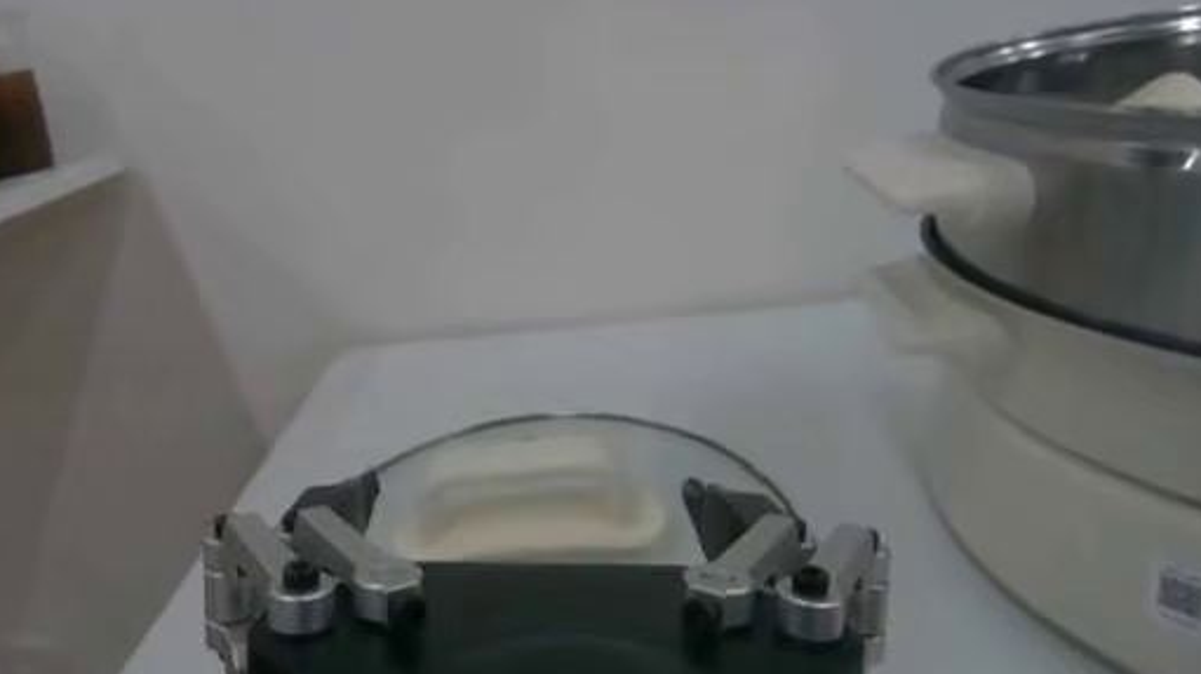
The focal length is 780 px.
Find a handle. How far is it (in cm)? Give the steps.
Pixel: (931, 177)
Opposite edges: (856, 151), (1030, 209)
Size in the image = sqrt((1030 - 856)^2 + (209 - 151)^2) = 183 px
True size: about 7.3 cm
Distance from the camera = focal length * true size / size in the image = 780 * 7.3 / 183 = 31.1 cm
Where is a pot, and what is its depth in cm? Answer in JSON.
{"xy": [1082, 193], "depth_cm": 25.0}
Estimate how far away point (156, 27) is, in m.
0.631
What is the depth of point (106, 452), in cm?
79.4
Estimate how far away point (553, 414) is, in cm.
52.6
